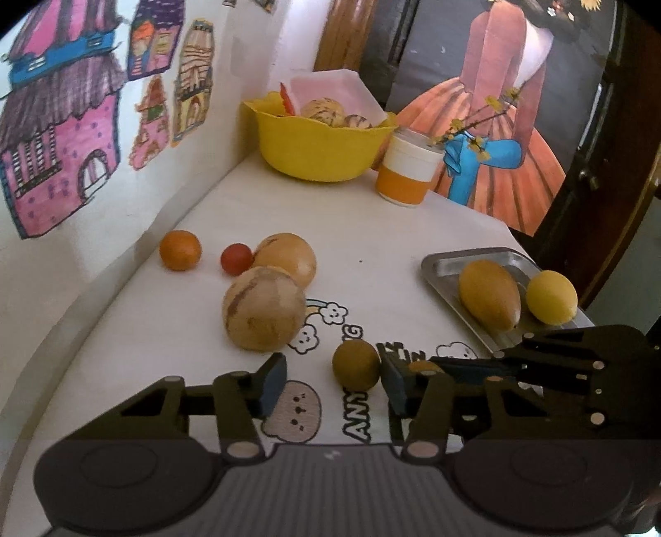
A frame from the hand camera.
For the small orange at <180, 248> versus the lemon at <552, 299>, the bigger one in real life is the lemon.
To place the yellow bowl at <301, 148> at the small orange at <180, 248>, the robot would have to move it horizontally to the left in the image.
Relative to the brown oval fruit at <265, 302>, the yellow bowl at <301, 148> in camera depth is farther.
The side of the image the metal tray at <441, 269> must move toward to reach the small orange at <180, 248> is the left.
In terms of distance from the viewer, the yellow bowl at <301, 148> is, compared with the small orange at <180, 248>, farther.
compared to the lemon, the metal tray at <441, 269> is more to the left in this shot.
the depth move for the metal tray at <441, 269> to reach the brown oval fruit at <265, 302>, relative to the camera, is closer
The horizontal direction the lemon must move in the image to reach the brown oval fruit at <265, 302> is left.
